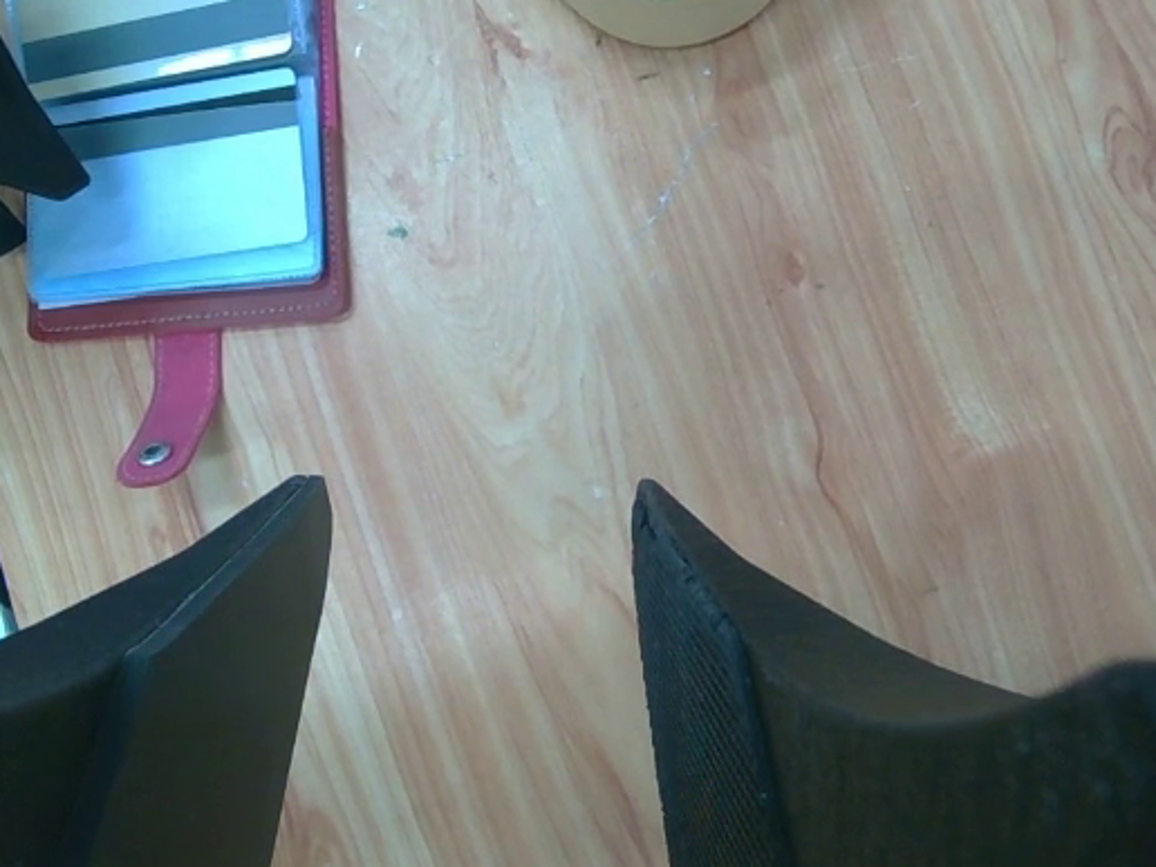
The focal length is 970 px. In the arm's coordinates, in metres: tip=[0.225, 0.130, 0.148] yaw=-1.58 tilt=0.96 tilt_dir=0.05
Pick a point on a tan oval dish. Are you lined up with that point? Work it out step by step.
Tan oval dish: pixel (653, 16)
Spot straight below the gripper: (533, 482)
Error right in the image ≈ 0.035 m
Error up in the image ≈ 0.124 m
Image right, in the arm's axes = (cos(yaw), sin(yaw)) = (cos(-1.58), sin(-1.58)) = (-0.009, -1.000)
Image up, in the arm's axes = (-sin(yaw), cos(yaw)) = (1.000, -0.009)
Move = error right × image right + error up × image up = 0.035 × (-0.009, -1.000) + 0.124 × (1.000, -0.009) = (0.124, -0.036) m
Goal = tip + move = (0.225, 0.130) + (0.124, -0.036) = (0.349, 0.094) m
Length of the move = √(0.124² + (-0.036)²) = 0.129 m
Lined up (within 0.02 m)? 0.129 ≥ 0.02, so no
